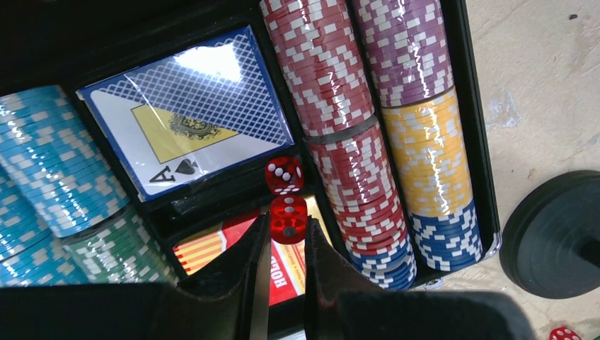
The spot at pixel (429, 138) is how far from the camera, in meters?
~0.156 m
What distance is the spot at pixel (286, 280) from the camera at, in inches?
~7.7 in
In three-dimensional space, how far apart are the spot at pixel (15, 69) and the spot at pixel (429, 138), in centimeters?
~19.5 cm
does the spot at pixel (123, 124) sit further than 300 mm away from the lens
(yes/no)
No
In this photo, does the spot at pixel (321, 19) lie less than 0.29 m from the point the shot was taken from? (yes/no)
Yes
